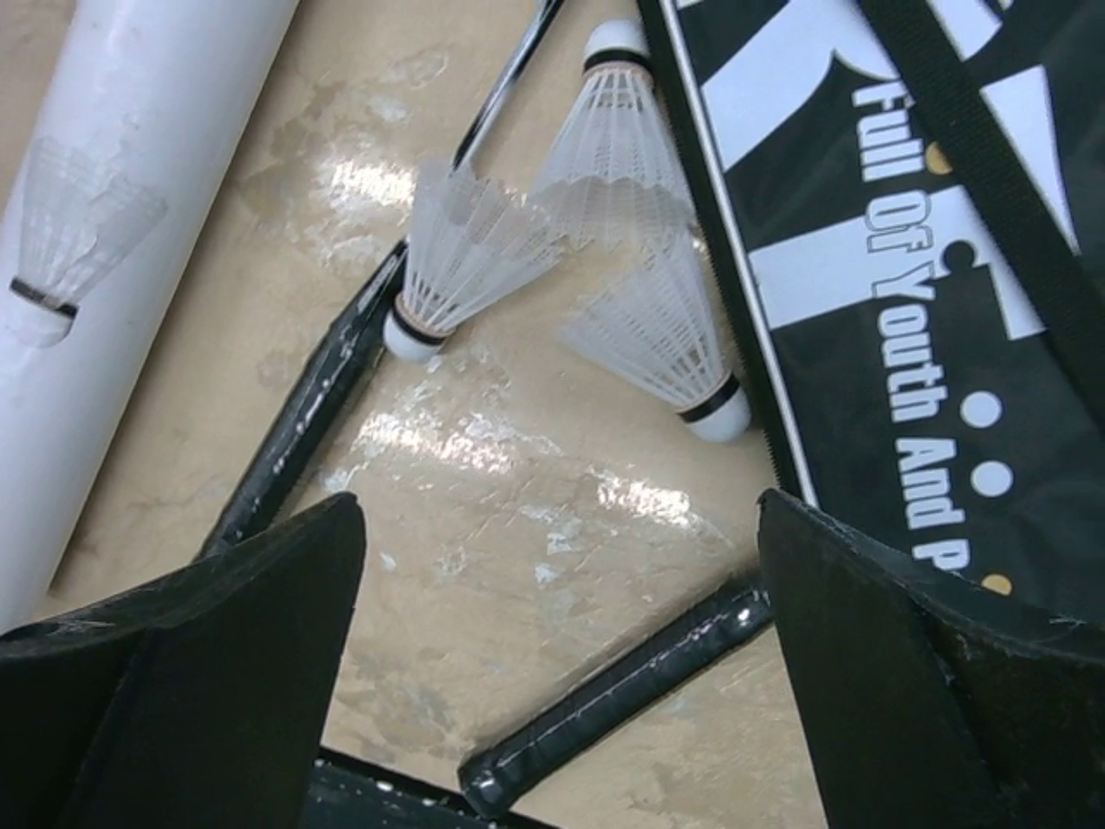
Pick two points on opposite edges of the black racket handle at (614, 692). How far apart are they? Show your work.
Physical span ≈ 2.2 cm
Endpoints: (601, 672), (632, 717)
Apparent span = √((632 - 601)² + (717 - 672)²) = 55 px
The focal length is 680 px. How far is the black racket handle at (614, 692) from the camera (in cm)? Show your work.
Depth = focal length × physical span / apparent span = 680 × 2.2 / 55 = 27.2 cm
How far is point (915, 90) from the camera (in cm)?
21.9
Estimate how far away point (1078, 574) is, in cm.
23.2
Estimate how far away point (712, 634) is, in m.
0.268
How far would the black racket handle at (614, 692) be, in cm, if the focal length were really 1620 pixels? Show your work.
Depth = focal length × physical span / apparent span = 1620 × 2.2 / 55 = 64.8 cm
